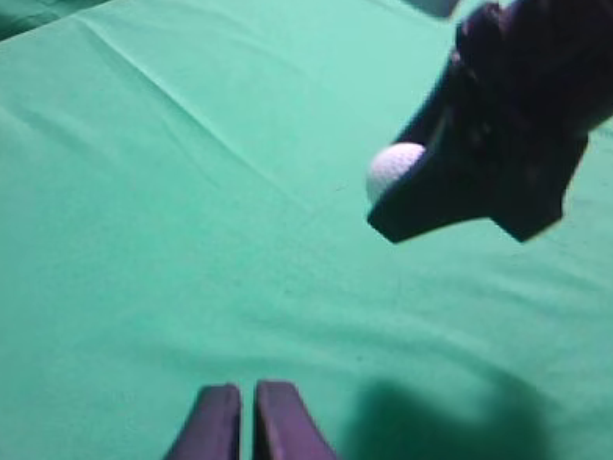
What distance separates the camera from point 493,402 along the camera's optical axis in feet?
1.350

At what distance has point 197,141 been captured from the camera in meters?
0.578

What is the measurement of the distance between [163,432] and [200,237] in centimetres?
14.7

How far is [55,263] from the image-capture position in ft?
1.595

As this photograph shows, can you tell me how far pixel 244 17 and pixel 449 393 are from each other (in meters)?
0.433

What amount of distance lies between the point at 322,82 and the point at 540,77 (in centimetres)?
33.3

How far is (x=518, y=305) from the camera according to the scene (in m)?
0.458

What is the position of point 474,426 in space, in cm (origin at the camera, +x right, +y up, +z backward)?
(8.5, -10.0, -40.1)

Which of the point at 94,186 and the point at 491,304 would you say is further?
the point at 94,186

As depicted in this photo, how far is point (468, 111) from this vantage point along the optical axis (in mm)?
336

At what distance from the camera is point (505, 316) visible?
45.3cm

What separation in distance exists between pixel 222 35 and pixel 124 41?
90 mm

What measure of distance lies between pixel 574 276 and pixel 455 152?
0.573ft

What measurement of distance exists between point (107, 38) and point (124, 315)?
13.25 inches

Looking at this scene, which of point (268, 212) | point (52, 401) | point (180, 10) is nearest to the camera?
point (52, 401)

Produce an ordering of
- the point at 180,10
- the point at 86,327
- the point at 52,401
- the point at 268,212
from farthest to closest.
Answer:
the point at 180,10 → the point at 268,212 → the point at 86,327 → the point at 52,401

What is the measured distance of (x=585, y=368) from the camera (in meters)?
0.427

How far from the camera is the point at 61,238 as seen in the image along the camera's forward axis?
50.3cm

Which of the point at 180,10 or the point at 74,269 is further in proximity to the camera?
the point at 180,10

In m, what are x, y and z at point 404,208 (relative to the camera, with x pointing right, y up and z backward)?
(0.047, 0.010, -0.376)

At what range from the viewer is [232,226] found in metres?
0.510

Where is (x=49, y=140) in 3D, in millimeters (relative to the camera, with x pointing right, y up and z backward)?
(-199, 70, -583)

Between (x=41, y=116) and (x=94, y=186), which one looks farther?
(x=41, y=116)
